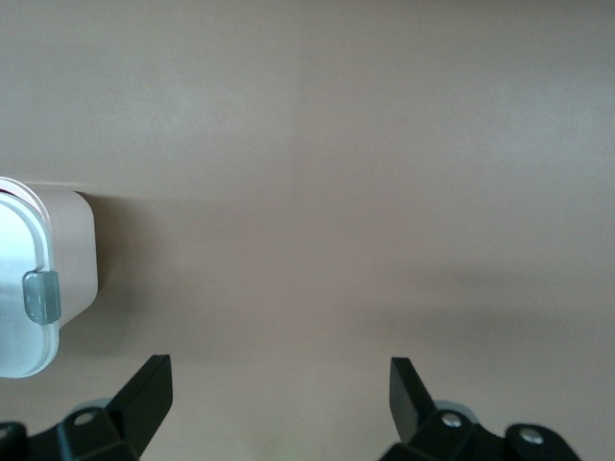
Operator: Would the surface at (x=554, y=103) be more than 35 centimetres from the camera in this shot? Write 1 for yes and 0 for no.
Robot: 1
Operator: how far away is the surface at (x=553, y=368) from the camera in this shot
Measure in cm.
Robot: 59.1 centimetres
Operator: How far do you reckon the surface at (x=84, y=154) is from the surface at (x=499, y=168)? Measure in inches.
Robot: 24.6 inches
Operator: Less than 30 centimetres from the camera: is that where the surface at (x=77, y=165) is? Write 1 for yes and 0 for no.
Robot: 0
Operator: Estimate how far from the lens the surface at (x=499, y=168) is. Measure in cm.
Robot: 54.4 centimetres
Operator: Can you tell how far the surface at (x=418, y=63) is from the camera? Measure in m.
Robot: 0.525 metres
